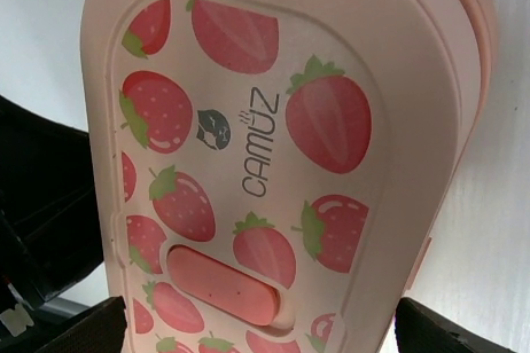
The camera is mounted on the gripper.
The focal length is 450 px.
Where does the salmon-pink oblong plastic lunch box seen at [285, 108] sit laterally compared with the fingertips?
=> right 0.8 cm
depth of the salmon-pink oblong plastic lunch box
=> about 10.5 cm
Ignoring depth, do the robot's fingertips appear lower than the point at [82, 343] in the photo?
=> no
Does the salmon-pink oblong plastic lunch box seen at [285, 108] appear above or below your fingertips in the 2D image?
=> above
